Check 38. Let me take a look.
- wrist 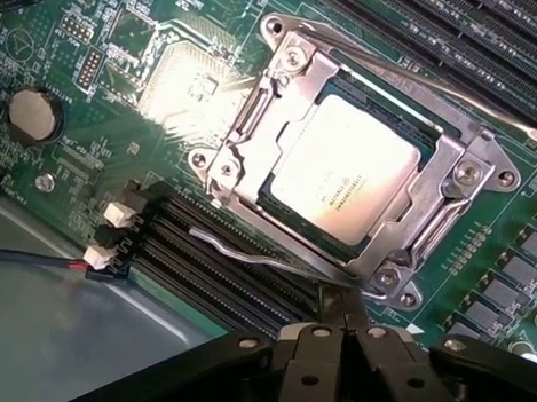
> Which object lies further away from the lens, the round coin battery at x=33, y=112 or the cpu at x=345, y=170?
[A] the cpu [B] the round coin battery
[B]
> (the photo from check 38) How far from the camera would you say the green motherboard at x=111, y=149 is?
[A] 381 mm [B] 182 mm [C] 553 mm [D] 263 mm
[B]
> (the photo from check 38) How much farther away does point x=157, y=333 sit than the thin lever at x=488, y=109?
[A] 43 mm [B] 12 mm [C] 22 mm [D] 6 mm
[A]
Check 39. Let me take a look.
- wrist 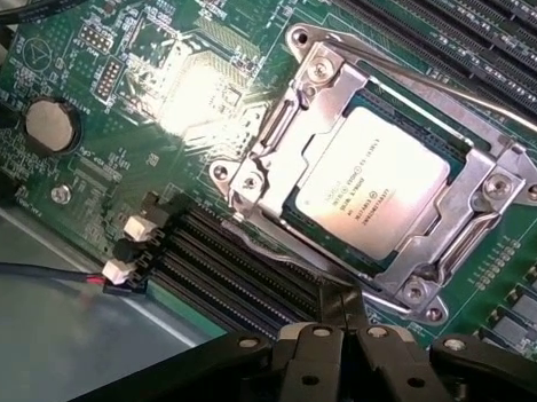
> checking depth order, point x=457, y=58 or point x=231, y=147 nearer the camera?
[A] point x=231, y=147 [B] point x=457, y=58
[B]
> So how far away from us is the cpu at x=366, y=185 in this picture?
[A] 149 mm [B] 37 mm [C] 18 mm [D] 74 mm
[A]
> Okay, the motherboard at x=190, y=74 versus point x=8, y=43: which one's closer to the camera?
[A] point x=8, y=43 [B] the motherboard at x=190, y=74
[B]
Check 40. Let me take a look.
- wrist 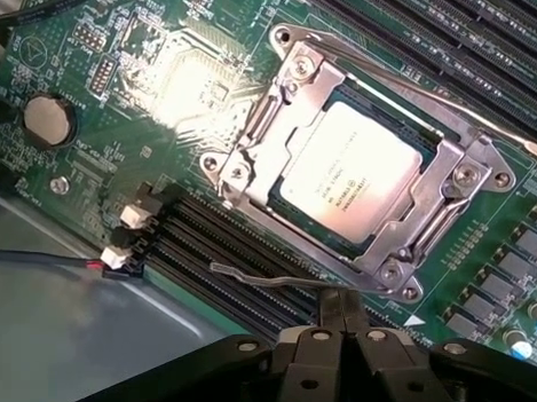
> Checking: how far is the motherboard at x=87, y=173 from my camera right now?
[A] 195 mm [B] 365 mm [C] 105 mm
[A]
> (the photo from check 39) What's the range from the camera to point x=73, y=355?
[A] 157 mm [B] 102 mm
[A]
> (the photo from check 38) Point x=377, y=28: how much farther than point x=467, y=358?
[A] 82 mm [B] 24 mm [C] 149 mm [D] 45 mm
[D]
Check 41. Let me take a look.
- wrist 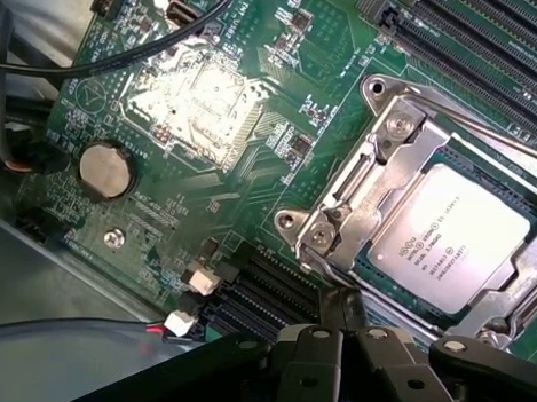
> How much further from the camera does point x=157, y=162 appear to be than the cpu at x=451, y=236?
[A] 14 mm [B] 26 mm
[B]
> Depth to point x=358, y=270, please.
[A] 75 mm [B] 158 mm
[B]
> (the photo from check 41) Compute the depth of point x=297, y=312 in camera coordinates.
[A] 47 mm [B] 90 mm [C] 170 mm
[C]
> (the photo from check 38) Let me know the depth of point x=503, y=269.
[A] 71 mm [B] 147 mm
[B]
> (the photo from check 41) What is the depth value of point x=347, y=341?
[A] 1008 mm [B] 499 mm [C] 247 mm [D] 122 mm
[D]
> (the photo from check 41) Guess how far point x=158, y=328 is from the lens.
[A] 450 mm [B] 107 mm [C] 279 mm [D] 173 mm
[D]
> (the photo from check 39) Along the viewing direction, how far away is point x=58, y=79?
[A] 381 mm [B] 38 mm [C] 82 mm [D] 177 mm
[D]
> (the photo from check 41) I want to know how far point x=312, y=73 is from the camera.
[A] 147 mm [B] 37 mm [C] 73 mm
[A]
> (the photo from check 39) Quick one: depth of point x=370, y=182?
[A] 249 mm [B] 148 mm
[B]
